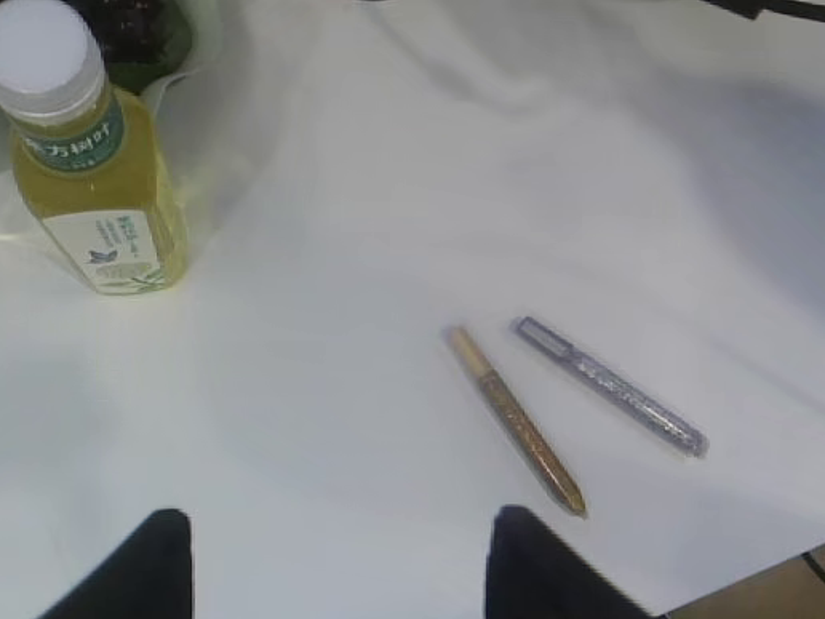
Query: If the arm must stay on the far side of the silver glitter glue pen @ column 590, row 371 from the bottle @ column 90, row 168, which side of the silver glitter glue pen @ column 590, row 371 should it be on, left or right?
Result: right
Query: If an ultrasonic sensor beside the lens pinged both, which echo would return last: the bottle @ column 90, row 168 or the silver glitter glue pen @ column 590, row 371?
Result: the silver glitter glue pen
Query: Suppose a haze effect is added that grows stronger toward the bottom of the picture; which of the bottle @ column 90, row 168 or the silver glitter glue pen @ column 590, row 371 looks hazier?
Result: the silver glitter glue pen
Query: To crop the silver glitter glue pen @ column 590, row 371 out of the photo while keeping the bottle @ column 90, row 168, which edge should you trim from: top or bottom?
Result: bottom
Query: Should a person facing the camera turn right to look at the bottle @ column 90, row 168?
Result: yes
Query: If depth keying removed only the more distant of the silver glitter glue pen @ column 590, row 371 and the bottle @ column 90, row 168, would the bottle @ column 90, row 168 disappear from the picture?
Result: no
